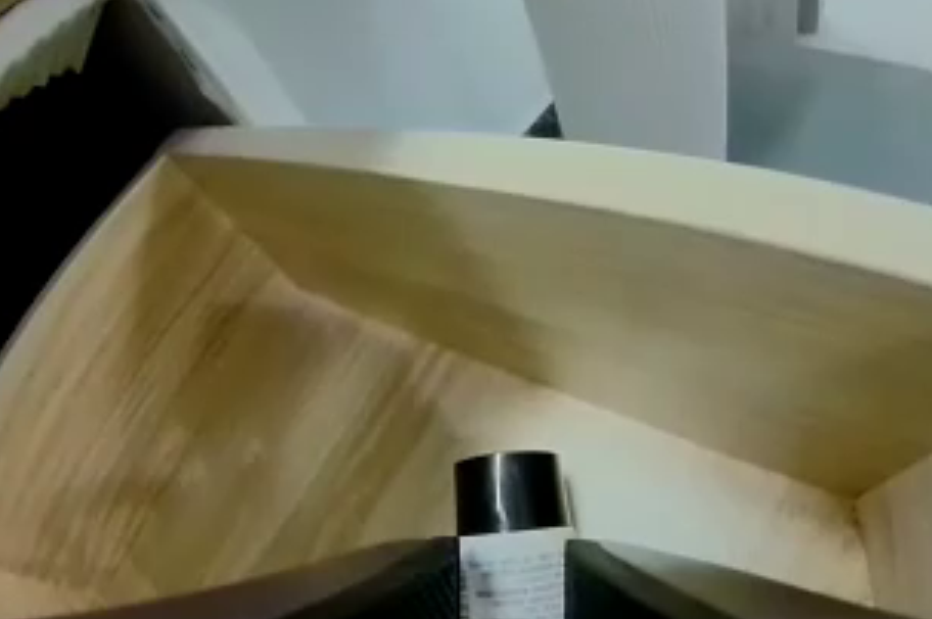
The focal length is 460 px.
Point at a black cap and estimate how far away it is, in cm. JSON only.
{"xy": [501, 488], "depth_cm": 11.8}
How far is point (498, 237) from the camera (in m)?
0.098
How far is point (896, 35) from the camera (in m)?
1.359
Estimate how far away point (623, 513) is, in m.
0.139
